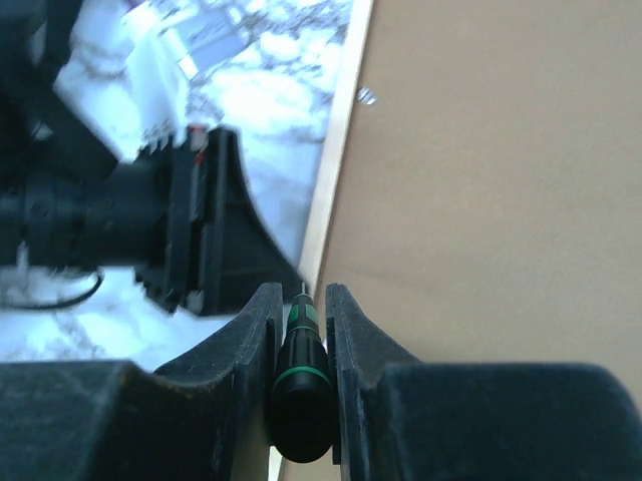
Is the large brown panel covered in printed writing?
No, it looks plain.
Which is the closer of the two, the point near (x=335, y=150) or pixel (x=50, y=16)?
the point near (x=335, y=150)
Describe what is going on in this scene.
A black gripper holds a dark tool with green markings over the edge of a flat brown panel with a paler border. The panel lies on a white and grey marbled surface. On the left is blurry black equipment with a cable, which may be another robot arm or gripper.
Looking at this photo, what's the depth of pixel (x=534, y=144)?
26.4 centimetres
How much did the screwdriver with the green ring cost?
The photo can't tell us what the screwdriver cost.
